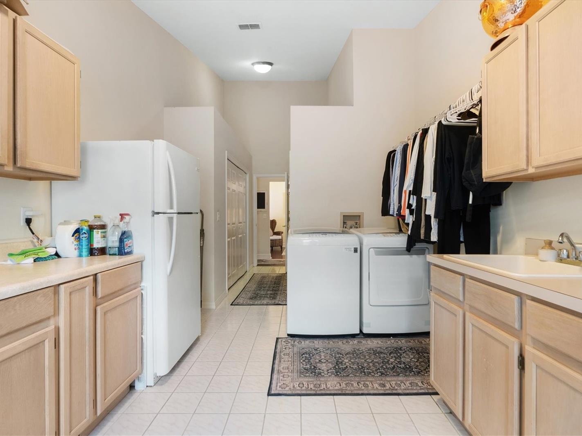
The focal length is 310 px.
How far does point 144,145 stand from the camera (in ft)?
6.95

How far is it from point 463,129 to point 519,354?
1573mm

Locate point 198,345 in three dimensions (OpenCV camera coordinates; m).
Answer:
(-0.82, 1.14, 2.81)

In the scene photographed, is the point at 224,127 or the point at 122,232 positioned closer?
the point at 122,232

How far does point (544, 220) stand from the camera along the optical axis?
5.75ft

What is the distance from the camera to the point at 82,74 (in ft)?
7.87

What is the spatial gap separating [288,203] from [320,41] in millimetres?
3135

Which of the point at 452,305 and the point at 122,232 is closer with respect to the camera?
the point at 452,305

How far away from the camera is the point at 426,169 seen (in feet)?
7.45

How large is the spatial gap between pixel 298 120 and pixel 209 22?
1508mm

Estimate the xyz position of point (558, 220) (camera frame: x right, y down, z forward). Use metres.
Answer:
(1.46, 0.01, 1.66)

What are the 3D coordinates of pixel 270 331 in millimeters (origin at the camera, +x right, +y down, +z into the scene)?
(-201, 1135, 3136)

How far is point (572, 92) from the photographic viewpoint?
124 centimetres

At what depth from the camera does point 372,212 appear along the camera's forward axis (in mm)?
3853

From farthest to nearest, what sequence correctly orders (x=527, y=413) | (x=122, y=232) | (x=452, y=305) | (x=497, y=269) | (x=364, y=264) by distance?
(x=364, y=264) → (x=122, y=232) → (x=452, y=305) → (x=497, y=269) → (x=527, y=413)

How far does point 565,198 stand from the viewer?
1.62 metres

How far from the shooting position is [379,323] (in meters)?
2.92

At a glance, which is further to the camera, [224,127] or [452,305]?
[224,127]

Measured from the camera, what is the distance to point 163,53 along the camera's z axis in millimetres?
3691

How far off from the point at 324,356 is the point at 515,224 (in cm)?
173

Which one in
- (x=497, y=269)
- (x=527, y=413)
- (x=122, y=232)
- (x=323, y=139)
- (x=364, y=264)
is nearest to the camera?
(x=527, y=413)

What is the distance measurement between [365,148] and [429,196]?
1768 mm

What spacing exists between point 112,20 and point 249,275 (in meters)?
4.31
